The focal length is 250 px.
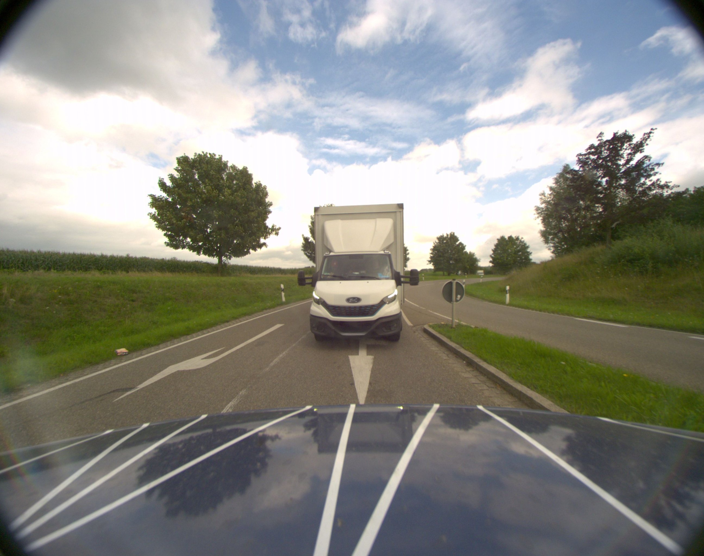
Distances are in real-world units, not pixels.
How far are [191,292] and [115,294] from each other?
9.64ft

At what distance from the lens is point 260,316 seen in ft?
33.1

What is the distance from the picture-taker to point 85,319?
7.04 metres

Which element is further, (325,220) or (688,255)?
(688,255)

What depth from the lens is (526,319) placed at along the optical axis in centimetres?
981

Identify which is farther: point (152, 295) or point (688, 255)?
point (688, 255)

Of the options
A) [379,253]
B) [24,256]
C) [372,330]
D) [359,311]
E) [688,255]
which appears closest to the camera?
[359,311]

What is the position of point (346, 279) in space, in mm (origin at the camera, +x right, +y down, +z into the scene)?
(-178, -30, 6220)

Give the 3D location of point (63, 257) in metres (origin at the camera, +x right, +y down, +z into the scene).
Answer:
(-24.40, -1.97, 20.85)

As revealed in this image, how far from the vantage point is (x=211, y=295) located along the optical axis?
12.2 meters

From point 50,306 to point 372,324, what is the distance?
8821mm

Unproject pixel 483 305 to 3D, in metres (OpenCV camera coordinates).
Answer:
(7.56, 1.43, 14.35)

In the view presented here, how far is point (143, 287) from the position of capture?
977cm

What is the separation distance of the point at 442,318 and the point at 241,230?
17.2 meters

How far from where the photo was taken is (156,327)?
7.94 metres

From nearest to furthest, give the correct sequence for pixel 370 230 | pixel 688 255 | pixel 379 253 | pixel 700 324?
pixel 379 253 < pixel 370 230 < pixel 700 324 < pixel 688 255

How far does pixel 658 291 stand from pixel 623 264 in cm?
362

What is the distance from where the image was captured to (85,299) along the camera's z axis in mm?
7658

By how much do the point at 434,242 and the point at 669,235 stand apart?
159 ft

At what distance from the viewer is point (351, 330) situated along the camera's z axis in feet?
17.1

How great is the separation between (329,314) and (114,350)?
511cm

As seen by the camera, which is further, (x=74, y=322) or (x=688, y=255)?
(x=688, y=255)

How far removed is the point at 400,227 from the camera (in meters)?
7.35
